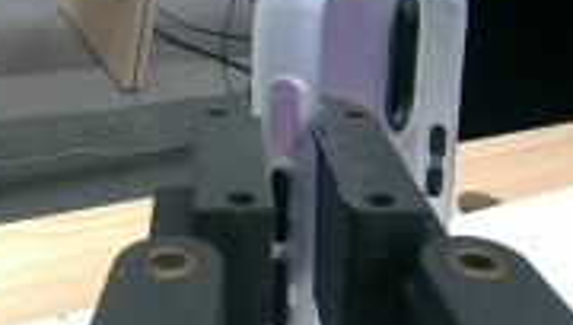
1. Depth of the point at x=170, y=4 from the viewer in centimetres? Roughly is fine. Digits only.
219
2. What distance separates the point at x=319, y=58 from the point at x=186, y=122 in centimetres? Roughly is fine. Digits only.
174
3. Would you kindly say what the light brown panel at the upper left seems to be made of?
It seems to be made of wood.
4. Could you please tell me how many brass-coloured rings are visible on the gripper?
Two rings
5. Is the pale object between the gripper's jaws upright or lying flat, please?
Upright
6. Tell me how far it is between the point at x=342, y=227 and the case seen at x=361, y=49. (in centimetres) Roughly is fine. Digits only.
6
